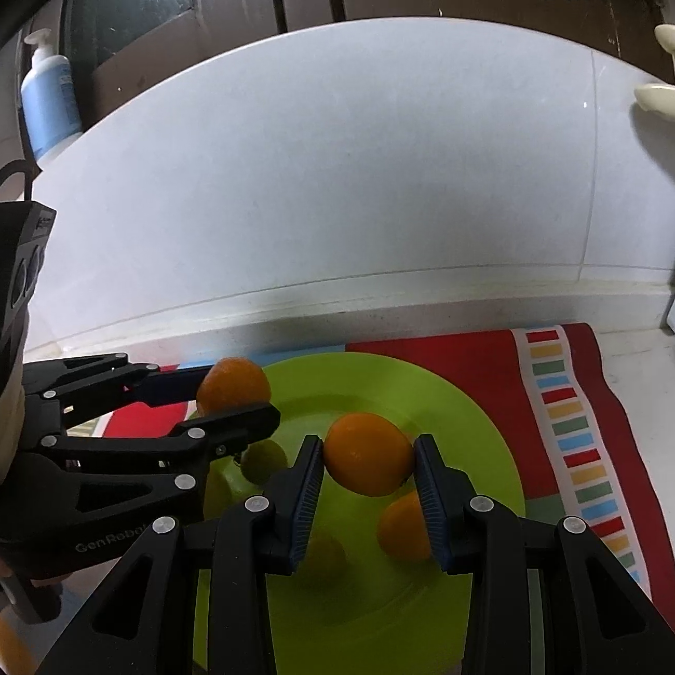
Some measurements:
Input: Compute the norm of the vector from the small orange at (367, 453) to the smoother orange at (402, 530). Answer in a sentence.
Output: The distance is about 2.0 in.
Input: Depth check: which is nearer the camera, the smoother orange at (402, 530) or the small orange at (367, 453)? Answer in a sentence.
Output: The closer one is the small orange.
Input: Judging by the image, how wide do you think the small orange at (367, 453) is? Tell me briefly.
Output: Somewhere near 1.3 in.
